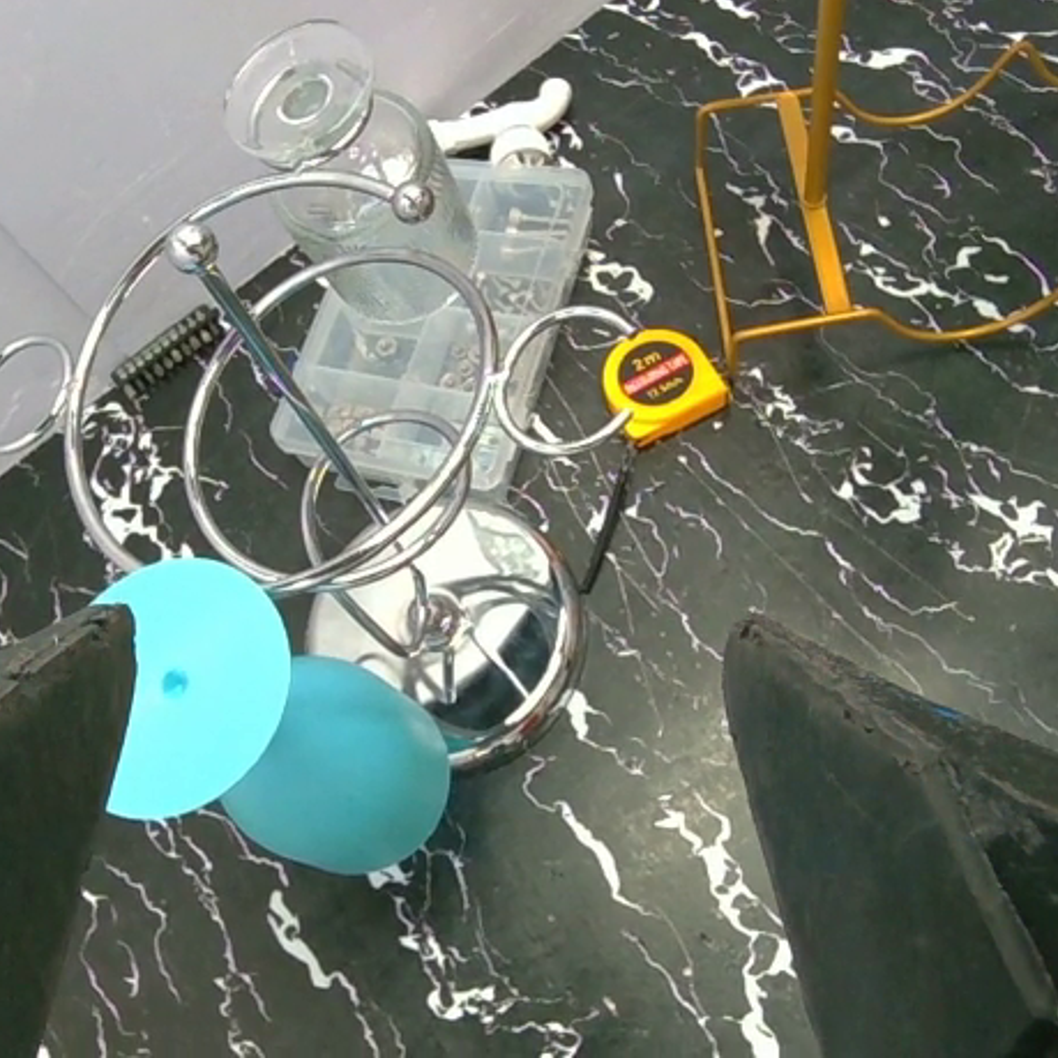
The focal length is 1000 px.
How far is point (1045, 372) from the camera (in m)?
0.50
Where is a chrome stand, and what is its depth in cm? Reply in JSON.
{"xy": [448, 609], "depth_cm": 50.4}
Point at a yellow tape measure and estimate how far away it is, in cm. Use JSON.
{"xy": [658, 376], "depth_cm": 53.2}
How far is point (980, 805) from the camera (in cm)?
8.0
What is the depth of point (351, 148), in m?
0.34
